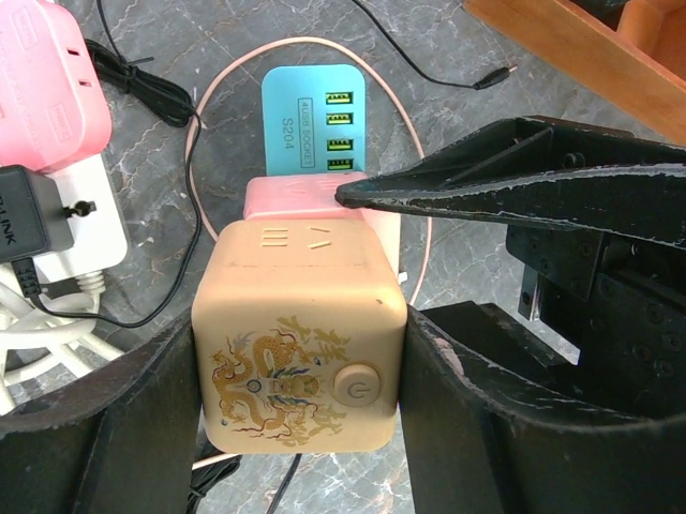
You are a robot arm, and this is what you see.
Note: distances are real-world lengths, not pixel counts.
As the crow flies, point <149, 64> to point <340, 180> is 5.5in.
Point <525, 182> and point <192, 413> are 4.6in apart.
The camera sees point <340, 180> at a depth of 7.9in.
The 3D distance between point <217, 367> and point <128, 160> comes to 6.8in.
Given point <192, 413> and point <525, 182>, the farther one from the lens is point <525, 182>.
Seen from the camera, point <149, 64> lies at a depth of 9.8in.
